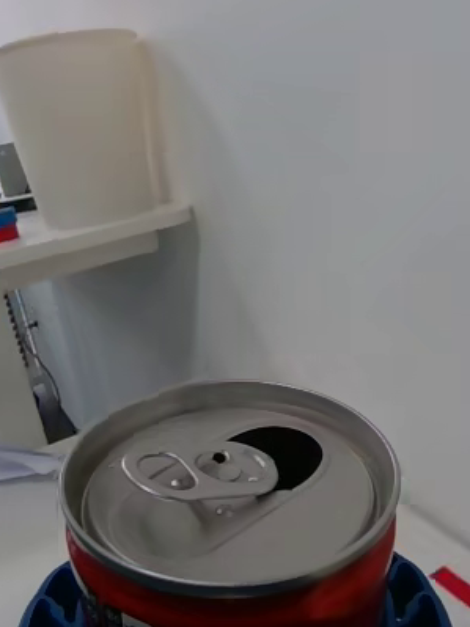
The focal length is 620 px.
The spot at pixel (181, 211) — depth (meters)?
The distance between the lens and the spot at pixel (181, 211) is 0.85 m.
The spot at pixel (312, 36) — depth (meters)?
The distance between the lens and the spot at pixel (312, 36) is 0.54 m.
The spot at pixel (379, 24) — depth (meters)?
The distance between the lens and the spot at pixel (379, 24) is 0.46 m.
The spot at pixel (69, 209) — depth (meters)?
The distance between the lens and the spot at pixel (69, 209) is 0.85 m.
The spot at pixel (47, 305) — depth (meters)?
The distance between the lens and the spot at pixel (47, 305) is 2.30 m.
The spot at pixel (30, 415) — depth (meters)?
The distance between the lens and the spot at pixel (30, 415) is 0.91 m.
